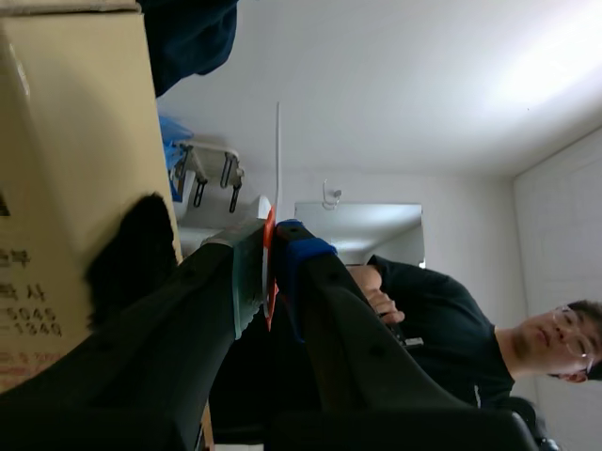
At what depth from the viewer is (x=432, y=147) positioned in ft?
6.932

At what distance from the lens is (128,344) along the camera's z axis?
6.3cm

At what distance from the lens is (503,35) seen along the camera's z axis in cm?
123.3

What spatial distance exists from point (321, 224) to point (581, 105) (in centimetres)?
166.8

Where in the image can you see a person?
(442,320)

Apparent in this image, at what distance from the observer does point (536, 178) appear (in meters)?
2.266

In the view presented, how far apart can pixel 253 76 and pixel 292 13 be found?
39.8cm

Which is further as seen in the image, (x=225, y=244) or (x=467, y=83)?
(x=467, y=83)

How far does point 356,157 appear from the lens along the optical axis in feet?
7.564

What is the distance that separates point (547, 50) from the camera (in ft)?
4.211

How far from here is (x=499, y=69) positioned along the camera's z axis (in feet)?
4.628

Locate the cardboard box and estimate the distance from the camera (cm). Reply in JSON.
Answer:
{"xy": [66, 188], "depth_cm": 12.2}

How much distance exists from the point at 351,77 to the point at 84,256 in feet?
5.066

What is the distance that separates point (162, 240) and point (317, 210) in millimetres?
2488

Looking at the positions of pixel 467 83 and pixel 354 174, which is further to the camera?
pixel 354 174

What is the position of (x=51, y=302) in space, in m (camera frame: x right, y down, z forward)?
(-0.097, 0.030, 0.138)

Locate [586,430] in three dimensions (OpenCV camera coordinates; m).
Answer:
(1.431, 1.065, 1.860)

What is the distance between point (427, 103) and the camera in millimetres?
1673

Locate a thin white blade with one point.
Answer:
(277, 151)

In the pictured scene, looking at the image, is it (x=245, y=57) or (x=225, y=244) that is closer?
(x=225, y=244)
